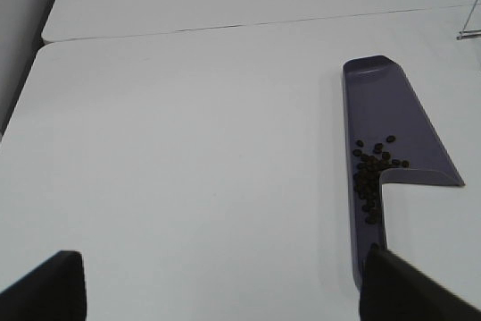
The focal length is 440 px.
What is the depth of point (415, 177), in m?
0.476
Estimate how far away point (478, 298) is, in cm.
39.0
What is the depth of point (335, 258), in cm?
42.3
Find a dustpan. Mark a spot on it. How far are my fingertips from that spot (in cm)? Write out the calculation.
Where the fingertips would meet: pixel (222, 281), depth ≈ 12.1 cm
Dustpan: pixel (385, 122), depth ≈ 54.3 cm
Ahead = object depth - fingertip depth = 54.3 - 12.1 = 42.2 cm
Right of the fingertips ≈ 20.0 cm
Down from the fingertips ≈ -8.4 cm
Distance = √(ahead² + right² + down²) = √(42.2² + 20.0² + (-8.4)²) = 47.4 cm
